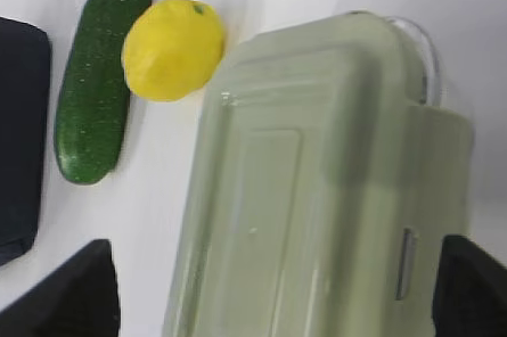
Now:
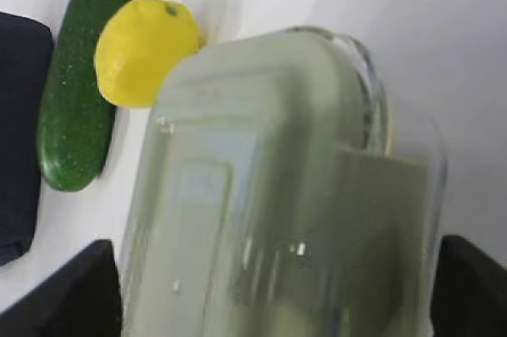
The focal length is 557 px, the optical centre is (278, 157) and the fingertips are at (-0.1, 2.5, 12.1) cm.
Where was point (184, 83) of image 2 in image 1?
[245, 63]
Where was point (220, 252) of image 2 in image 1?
[297, 198]
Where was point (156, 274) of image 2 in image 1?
[229, 224]
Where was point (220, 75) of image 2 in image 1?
[287, 55]
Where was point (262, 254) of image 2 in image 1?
[343, 193]
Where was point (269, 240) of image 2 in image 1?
[348, 182]
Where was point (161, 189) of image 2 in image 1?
[228, 156]
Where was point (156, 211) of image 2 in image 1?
[225, 175]
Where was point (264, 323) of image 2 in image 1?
[348, 248]
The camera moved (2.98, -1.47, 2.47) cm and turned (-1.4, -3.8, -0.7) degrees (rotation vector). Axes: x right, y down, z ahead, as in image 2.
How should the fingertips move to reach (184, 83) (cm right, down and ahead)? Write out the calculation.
In image 1: (245, 63)
Lens distortion: small
Corrected for the turn = (245, 63) rotated by (1.4, 3.8, 0.7) degrees = (283, 49)
Parallax in x = 283 - 184 = 99 px
Pixels from centre = 283 - 278 = 5 px
Depth = (focal length * move right - pixels from centre * move ahead) / parallax = (557 * 2.98 - 5 * 2.47) / 99 = (1659.86 - 12.35) / 99 = 1647.51 / 99 = 16.6 cm
Right of the camera = (x - centre x) * depth / focal length = (184 - 278) * 16.6 / 557 = -2.8 cm
Down from the camera = (y - centre y) * depth / focal length = (83 - 157) * 16.6 / 557 = -2.2 cm
Offset = (right, down, depth) - fingertips = (-2.8, -2.2, 16.6) - (-0.1, 2.5, 12.1) = (-2.7, -4.7, 4.5) cm
Between the fingers? no
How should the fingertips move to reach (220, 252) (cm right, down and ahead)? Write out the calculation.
In image 1: (297, 198)
Lens distortion: small
Corrected for the turn = (297, 198) rotated by (1.4, 3.8, 0.7) degrees = (334, 185)
Parallax in x = 334 - 220 = 114 px
Pixels from centre = 334 - 278 = 56 px
Depth = (focal length * move right - pixels from centre * move ahead) / parallax = (557 * 2.98 - 56 * 2.47) / 114 = (1659.86 - 138.32) / 114 = 1521.54 / 114 = 13.3 cm
Right of the camera = (x - centre x) * depth / focal length = (220 - 278) * 13.3 / 557 = -1.4 cm
Down from the camera = (y - centre y) * depth / focal length = (252 - 157) * 13.3 / 557 = 2.3 cm
Offset = (right, down, depth) - fingertips = (-1.4, 2.3, 13.3) - (-0.1, 2.5, 12.1) = (-1.3, -0.2, 1.2) cm
Between the fingers? maybe
